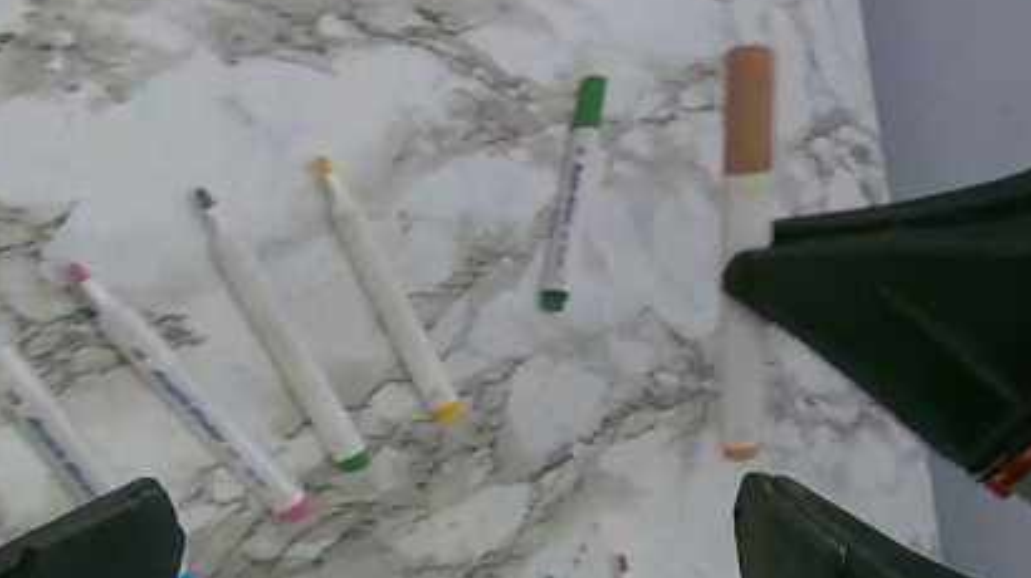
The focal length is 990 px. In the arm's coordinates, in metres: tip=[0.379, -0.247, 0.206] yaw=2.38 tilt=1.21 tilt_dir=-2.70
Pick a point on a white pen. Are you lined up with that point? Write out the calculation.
White pen: pixel (388, 300)
Going straight down, the gripper lands at: (21, 528)
Error right in the picture ≈ 0.123 m
Error up in the picture ≈ 0.088 m
Picture right, in the arm's axes = (cos(yaw), sin(yaw)) = (cos(2.38), sin(2.38)) = (-0.724, 0.690)
Picture up, in the arm's axes = (-sin(yaw), cos(yaw)) = (-0.690, -0.724)
Move = error right × picture right + error up × picture up = 0.123 × (-0.724, 0.690) + 0.088 × (-0.690, -0.724) = (-0.150, 0.021) m
New position = tip + move = (0.379, -0.247) + (-0.150, 0.021) = (0.229, -0.226) m
Distance to move = √((-0.150)² + 0.021²) = 0.151 m
Lined up (within 0.02 m)? 0.151 ≥ 0.02, so no
